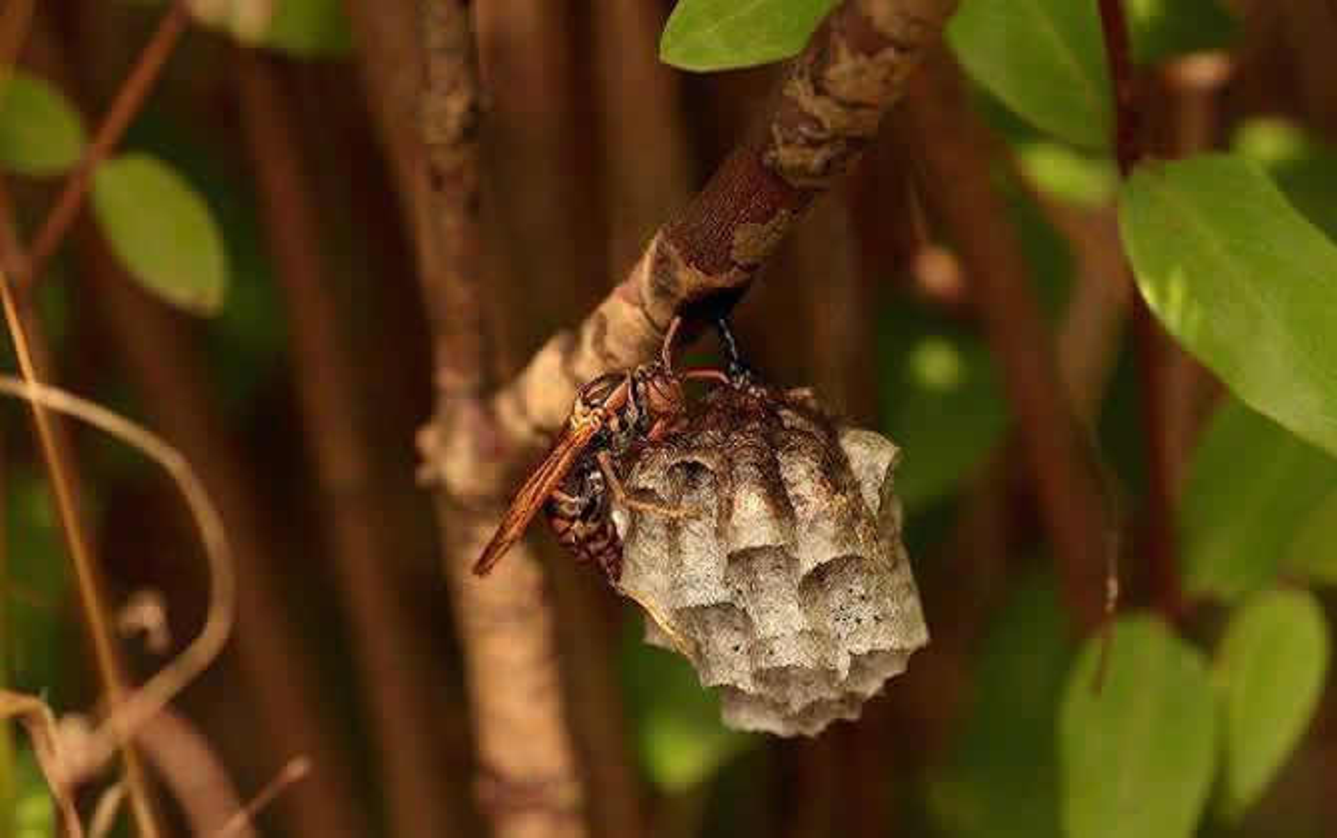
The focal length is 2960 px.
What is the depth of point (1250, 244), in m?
0.175
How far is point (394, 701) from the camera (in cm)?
25.0
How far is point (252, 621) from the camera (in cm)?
25.0
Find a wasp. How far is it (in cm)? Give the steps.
Location: (595, 455)
Edges: (481, 575), (721, 320)
Apparent span = √((721 − 481)² + (575 − 320)²) = 350 px
Real span ≈ 2.2 cm
Distance from the camera = focal length × real span / apparent span = 2960 × 2.2 / 350 = 18.6 cm
